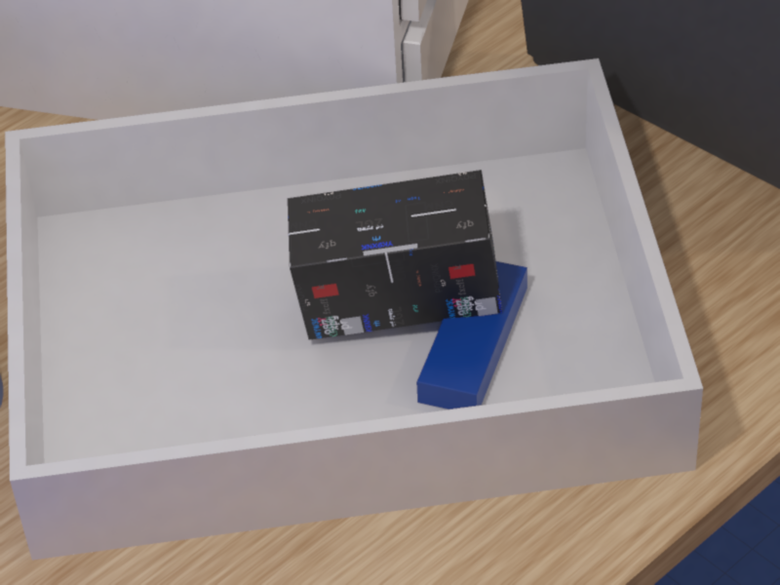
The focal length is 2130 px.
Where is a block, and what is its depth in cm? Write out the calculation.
Position in the image: (471, 348)
Opposite edges: (441, 323), (503, 347)
Apparent span = √((503 - 441)² + (347 - 323)²) = 66 px
True span ≈ 4.2 cm
Distance from the camera = focal length × true span / apparent span = 2130 × 4.2 / 66 = 135.5 cm
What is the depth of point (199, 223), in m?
1.45
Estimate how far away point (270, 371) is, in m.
1.35
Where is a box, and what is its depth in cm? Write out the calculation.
Position in the image: (393, 254)
Opposite edges: (289, 269), (492, 240)
Apparent span = √((492 - 289)² + (269 - 240)²) = 205 px
True span ≈ 12.6 cm
Distance from the camera = focal length × true span / apparent span = 2130 × 12.6 / 205 = 130.9 cm
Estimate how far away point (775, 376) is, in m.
1.33
